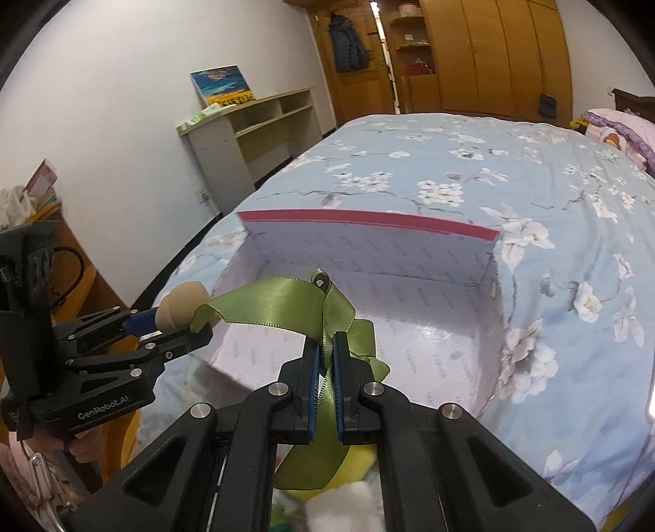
Tell me how far into the scene point [513, 173] sits, measured from the camera.
=> About 421 mm.
How much distance separates the camera from point [186, 243]?
=> About 1395 mm.
For this image, determine the depth of point [315, 86].
=> About 2446 mm.
